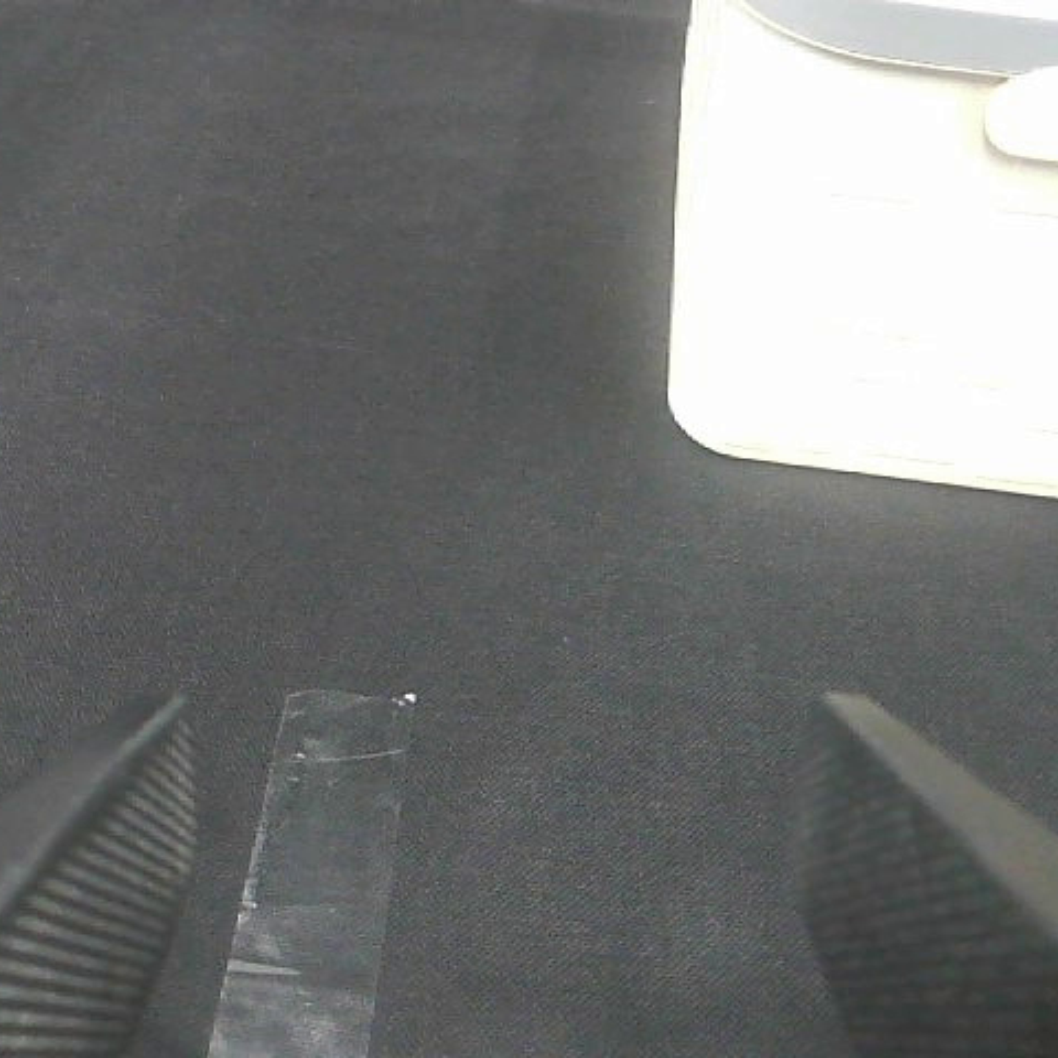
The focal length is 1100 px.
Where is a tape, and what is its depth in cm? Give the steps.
Position in the image: (322, 858)
Edges: (249, 869), (391, 888)
Apparent size = sqrt((391 - 249)^2 + (888 - 869)^2) = 143 px
Actual size: about 4.6 cm
Distance = focal length * actual size / apparent size = 1100 * 4.6 / 143 = 35.4 cm
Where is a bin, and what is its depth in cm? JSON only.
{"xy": [935, 265], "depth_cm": 35.9}
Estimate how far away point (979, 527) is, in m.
0.449
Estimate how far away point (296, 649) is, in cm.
40.1
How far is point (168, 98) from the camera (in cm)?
61.5
